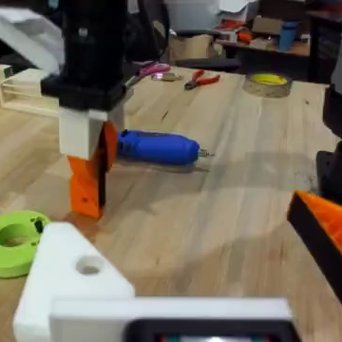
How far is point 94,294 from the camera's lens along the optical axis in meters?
0.119

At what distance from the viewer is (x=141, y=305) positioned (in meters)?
0.123

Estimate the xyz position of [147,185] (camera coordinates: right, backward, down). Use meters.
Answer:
(-0.033, -0.488, 0.021)

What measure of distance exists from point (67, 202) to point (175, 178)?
0.157m

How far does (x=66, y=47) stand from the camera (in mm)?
294

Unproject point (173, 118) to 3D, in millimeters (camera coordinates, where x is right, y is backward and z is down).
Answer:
(3, -691, -104)

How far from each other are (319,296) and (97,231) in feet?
0.792

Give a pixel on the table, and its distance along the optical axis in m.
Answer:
(149, 223), 0.422 m

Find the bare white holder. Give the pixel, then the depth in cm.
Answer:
(76,279), 12.4 cm

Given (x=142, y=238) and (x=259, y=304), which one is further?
(x=142, y=238)

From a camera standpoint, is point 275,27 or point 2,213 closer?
point 2,213

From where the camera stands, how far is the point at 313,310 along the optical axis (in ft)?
1.113

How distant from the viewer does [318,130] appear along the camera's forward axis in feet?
2.237

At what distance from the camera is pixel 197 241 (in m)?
0.402

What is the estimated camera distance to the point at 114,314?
4.69 inches

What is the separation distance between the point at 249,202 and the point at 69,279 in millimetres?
377

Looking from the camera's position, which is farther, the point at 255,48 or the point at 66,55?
the point at 255,48

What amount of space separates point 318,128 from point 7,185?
22.00 inches

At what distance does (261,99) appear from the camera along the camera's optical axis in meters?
0.804
